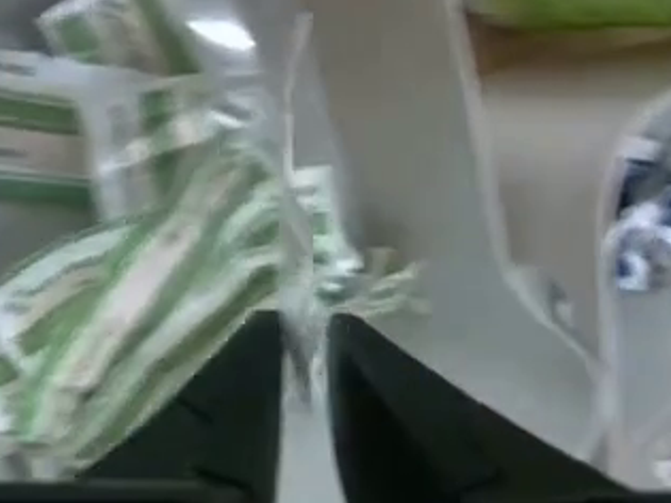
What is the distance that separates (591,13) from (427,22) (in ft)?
0.208

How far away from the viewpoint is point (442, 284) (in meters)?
0.210

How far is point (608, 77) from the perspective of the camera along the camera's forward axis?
191mm

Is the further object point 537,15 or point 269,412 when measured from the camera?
point 537,15

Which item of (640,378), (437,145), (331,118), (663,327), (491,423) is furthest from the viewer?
(663,327)

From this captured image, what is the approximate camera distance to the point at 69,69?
0.476ft

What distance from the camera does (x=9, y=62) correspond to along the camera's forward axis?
14.1 cm

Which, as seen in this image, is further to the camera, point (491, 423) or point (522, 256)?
point (522, 256)

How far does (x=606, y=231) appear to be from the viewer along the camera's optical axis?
17.0 cm

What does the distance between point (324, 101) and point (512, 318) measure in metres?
0.080

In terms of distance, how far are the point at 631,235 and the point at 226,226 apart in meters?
0.200

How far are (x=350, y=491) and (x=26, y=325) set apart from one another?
0.270ft

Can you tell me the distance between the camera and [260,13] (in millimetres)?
183

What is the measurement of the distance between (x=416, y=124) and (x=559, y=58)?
68 millimetres

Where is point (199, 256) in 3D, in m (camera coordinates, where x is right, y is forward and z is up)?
(-0.032, 0.157, -0.001)

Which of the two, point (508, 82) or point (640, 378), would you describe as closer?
point (508, 82)

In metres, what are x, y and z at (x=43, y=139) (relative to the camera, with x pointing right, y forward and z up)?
(-0.067, 0.151, 0.026)

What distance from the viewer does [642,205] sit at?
11.56 inches

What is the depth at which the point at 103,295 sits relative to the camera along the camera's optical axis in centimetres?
14.7

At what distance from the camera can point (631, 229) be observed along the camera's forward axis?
0.965ft

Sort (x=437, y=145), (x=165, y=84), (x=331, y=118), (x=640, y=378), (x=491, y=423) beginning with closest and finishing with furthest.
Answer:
1. (x=491, y=423)
2. (x=165, y=84)
3. (x=437, y=145)
4. (x=331, y=118)
5. (x=640, y=378)

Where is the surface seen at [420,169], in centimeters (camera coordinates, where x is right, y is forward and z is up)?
(2.2, 19.1, 2.2)

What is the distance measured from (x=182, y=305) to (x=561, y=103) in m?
0.112
